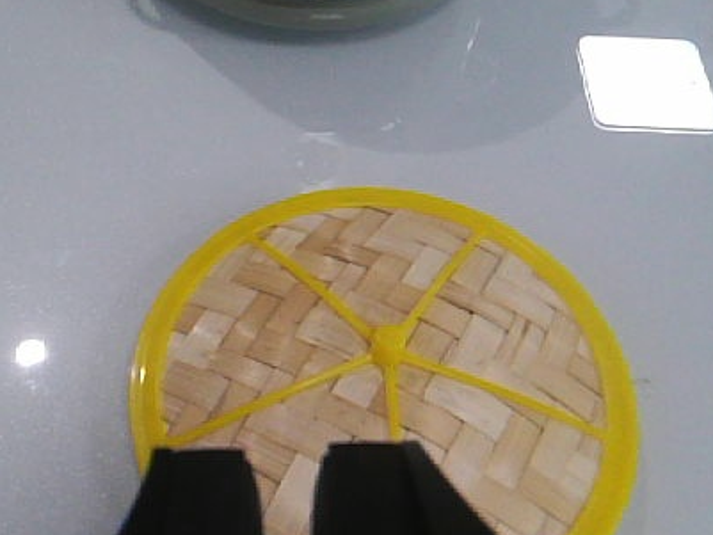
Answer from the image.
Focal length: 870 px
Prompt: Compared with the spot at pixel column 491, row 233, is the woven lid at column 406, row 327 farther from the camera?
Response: No

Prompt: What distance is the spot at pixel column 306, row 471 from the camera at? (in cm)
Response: 34.8 centimetres

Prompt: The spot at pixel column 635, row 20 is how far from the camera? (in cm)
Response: 59.0 centimetres

